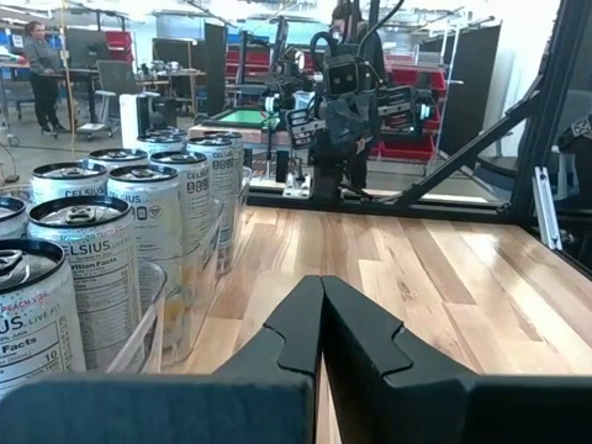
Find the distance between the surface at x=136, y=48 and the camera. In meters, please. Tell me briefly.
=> Looks like 3.566 meters.
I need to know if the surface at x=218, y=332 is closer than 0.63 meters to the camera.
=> yes
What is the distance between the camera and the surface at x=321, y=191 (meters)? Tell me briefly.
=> Looks like 0.745 meters.
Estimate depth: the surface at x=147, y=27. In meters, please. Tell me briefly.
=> Somewhere near 3.508 meters.
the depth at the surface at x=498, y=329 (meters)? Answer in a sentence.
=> The depth is 0.406 meters.
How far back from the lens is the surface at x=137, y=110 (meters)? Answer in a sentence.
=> It's about 2.558 meters away.
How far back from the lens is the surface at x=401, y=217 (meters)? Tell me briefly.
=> Around 0.716 meters.
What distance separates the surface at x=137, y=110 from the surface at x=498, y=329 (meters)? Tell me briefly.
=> Close to 2.615 meters.
